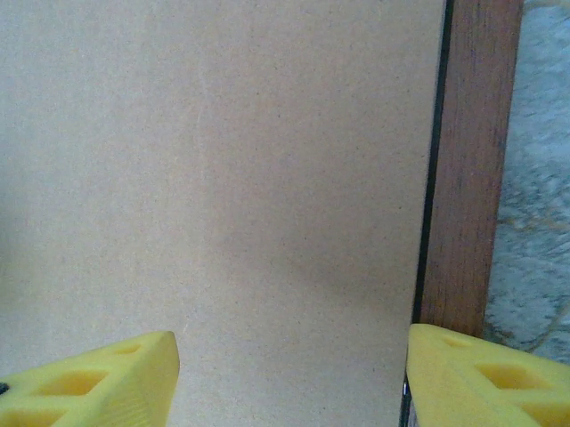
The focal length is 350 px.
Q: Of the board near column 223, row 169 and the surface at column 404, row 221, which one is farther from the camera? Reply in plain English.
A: That's the board near column 223, row 169.
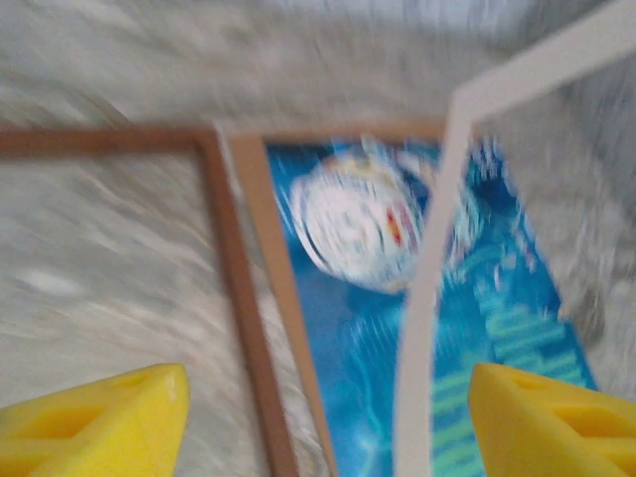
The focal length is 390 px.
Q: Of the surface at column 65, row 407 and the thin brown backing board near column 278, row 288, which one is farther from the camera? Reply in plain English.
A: That's the thin brown backing board near column 278, row 288.
